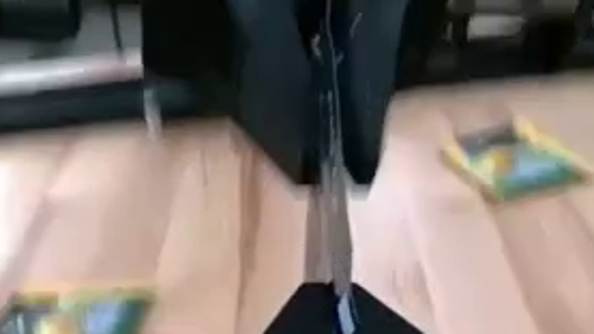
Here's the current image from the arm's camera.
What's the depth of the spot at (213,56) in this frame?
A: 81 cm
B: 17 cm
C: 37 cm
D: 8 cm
B: 17 cm
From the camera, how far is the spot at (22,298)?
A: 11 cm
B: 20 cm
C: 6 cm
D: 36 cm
D: 36 cm
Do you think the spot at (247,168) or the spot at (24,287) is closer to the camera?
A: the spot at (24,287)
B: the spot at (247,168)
A: the spot at (24,287)
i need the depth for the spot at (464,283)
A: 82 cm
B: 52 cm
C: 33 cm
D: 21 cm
C: 33 cm
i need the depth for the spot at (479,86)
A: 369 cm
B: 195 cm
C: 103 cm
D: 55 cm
D: 55 cm
